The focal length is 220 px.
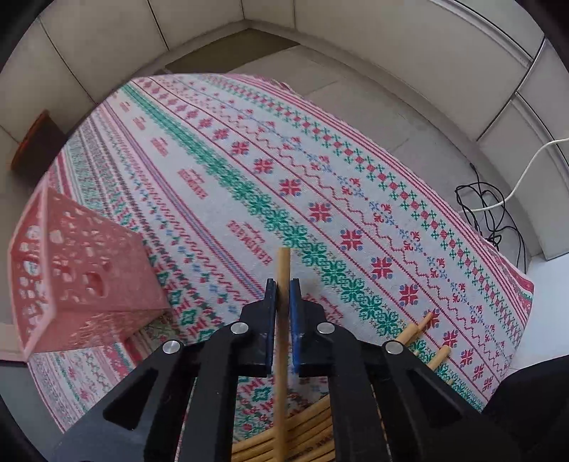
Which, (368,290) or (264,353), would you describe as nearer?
(264,353)

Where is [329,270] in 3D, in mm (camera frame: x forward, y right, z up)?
(133, 28, -24)

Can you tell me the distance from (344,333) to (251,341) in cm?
3.6

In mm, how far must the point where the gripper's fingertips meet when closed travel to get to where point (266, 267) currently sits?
18

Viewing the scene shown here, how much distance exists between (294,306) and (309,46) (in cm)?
91.6

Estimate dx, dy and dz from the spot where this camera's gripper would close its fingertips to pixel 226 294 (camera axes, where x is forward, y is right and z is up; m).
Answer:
(0.001, -0.037, -0.005)

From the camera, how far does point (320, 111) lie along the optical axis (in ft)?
0.58

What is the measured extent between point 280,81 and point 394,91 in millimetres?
352

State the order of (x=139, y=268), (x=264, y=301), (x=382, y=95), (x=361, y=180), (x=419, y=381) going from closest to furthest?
1. (x=419, y=381)
2. (x=264, y=301)
3. (x=139, y=268)
4. (x=361, y=180)
5. (x=382, y=95)

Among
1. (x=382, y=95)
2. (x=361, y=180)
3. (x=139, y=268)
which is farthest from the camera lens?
(x=382, y=95)

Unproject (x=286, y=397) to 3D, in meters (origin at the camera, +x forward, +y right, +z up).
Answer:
(0.101, 0.001, -0.097)

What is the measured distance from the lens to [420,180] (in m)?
0.15

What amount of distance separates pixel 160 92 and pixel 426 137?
1.995 feet

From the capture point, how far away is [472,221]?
383mm

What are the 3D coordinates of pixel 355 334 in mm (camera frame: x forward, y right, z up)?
(120, 44, -63)

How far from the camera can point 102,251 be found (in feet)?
0.30

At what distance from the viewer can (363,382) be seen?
2.01 inches

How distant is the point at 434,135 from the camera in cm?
46.7

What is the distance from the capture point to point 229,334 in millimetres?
73

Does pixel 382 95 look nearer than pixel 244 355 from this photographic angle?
No

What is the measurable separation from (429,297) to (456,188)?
46.0cm

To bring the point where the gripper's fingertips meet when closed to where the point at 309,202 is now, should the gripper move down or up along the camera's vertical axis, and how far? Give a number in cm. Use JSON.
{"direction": "up", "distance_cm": 5.5}

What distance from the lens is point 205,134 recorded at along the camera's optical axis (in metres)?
0.17

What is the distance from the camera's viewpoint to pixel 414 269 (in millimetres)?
129

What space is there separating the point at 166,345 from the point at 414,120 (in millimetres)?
689

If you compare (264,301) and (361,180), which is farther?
(361,180)

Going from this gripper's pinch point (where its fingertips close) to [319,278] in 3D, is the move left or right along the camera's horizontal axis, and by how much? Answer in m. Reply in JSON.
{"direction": "right", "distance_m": 0.022}
